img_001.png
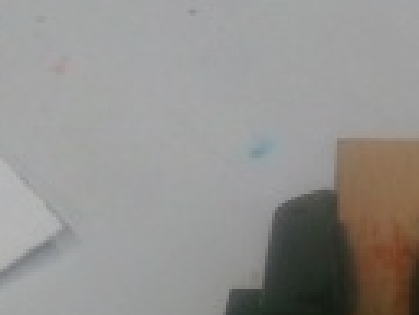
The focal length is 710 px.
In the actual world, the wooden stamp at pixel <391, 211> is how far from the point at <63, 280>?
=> 169 mm
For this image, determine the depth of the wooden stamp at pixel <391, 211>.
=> 102 mm
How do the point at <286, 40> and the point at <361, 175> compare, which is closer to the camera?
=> the point at <361, 175>
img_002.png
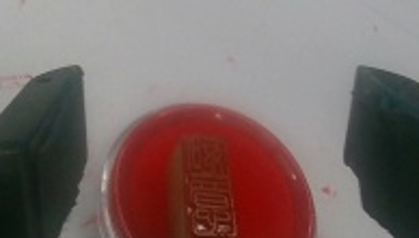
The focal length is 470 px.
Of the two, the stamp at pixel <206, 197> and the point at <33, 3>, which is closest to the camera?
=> the stamp at pixel <206, 197>
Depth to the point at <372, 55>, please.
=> 269 mm
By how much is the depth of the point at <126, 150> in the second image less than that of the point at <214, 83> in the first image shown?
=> 147 mm
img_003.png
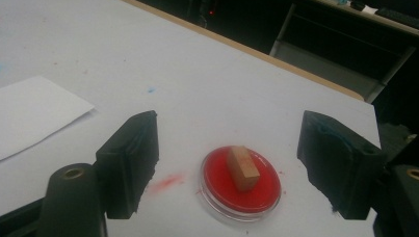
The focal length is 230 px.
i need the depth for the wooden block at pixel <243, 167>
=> 195 mm
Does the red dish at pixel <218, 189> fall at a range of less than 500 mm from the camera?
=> yes
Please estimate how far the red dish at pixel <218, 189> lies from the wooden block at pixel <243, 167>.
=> 29 mm
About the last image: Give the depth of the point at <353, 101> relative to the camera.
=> 443 mm
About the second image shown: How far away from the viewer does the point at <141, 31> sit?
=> 221 mm
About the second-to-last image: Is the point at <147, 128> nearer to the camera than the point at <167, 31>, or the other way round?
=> the point at <147, 128>
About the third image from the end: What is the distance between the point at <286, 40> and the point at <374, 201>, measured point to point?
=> 235 mm
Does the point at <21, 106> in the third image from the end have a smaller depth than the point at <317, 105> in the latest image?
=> yes
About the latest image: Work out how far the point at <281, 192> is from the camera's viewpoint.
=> 215 mm
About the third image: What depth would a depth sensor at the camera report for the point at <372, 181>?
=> 68 mm
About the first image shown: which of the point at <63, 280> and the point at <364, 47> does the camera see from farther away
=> the point at <364, 47>
